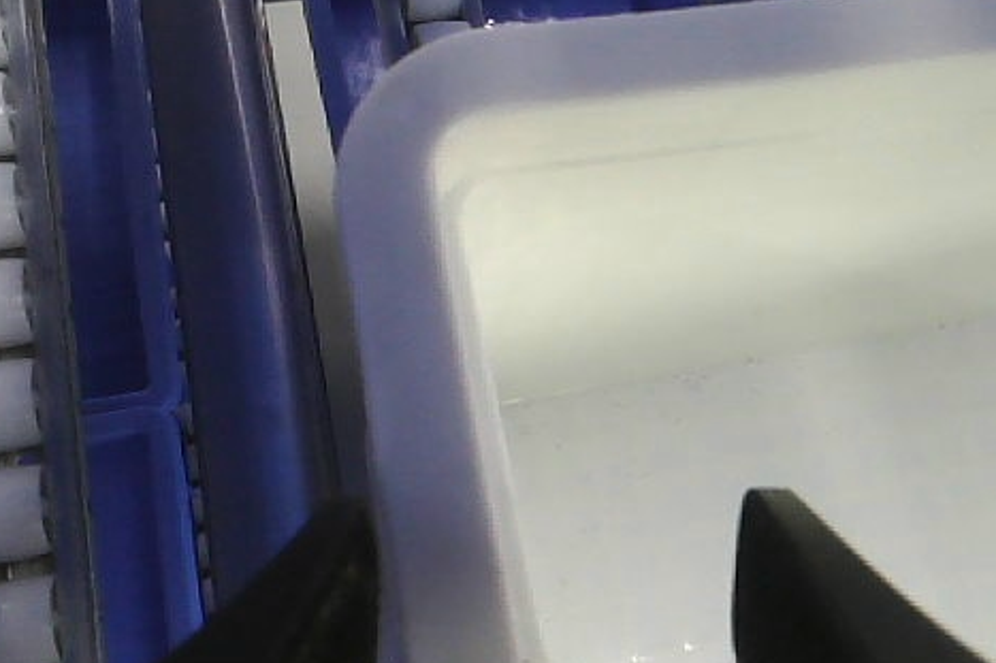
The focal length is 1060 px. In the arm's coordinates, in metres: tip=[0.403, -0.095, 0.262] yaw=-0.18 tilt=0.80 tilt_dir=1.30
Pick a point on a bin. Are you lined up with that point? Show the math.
Bin: at (864, 263)
Going straight down, the gripper lands at: (551, 583)
Offset right in the picture ≈ 0.090 m
Offset up in the picture ≈ 0.095 m
Picture right, in the arm's axes = (cos(yaw), sin(yaw)) = (cos(-0.18), sin(-0.18)) = (0.984, -0.179)
Picture up, in the arm's axes = (-sin(yaw), cos(yaw)) = (0.179, 0.984)
Move = offset right · picture right + offset up · picture up = 0.090 · (0.984, -0.179) + 0.095 · (0.179, 0.984) = (0.106, 0.077) m
New position = tip + move = (0.403, -0.095) + (0.106, 0.077) = (0.509, -0.018) m
Length of the move = √(0.106² + 0.077²) = 0.131 m
Lined up (within 0.02 m)? 0.131 ≥ 0.02, so no
